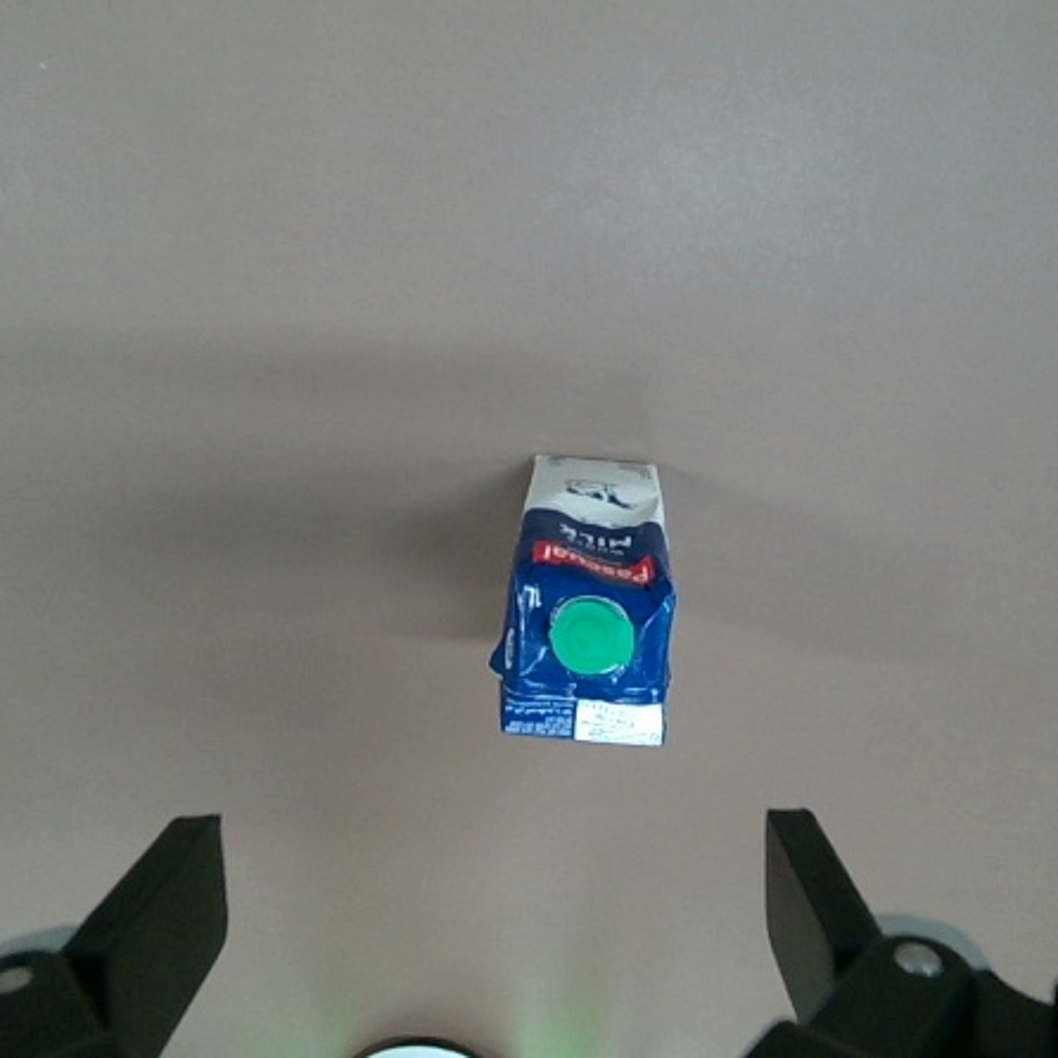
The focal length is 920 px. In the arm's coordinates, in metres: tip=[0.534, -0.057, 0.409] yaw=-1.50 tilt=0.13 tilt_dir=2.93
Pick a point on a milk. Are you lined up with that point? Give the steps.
Milk: pixel (587, 608)
Where the gripper would land: (554, 430)
Error right in the picture ≈ 0.018 m
Error up in the picture ≈ -0.039 m
Picture right, in the arm's axes = (cos(yaw), sin(yaw)) = (cos(-1.50), sin(-1.50)) = (0.071, -0.997)
Picture up, in the arm's axes = (-sin(yaw), cos(yaw)) = (0.997, 0.071)
Move = error right · picture right + error up · picture up = 0.018 · (0.071, -0.997) + (-0.039) · (0.997, 0.071) = (-0.038, -0.021) m
Goal = tip + move = (0.534, -0.057) + (-0.038, -0.021) = (0.496, -0.078) m
Length of the move = √((-0.038)² + (-0.021)²) = 0.043 m
Lined up (within 0.02 m)? 0.043 ≥ 0.02, so no
